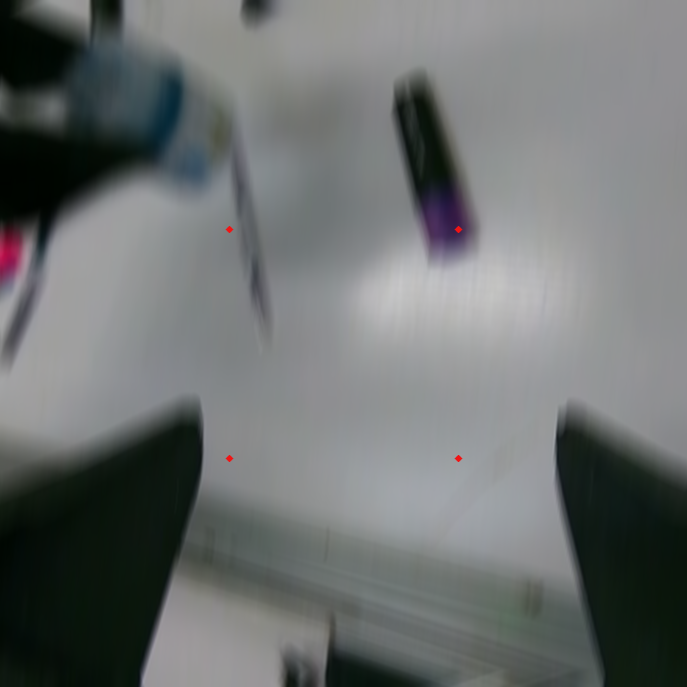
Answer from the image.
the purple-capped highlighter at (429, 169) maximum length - 10 cm
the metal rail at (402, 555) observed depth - 40 cm
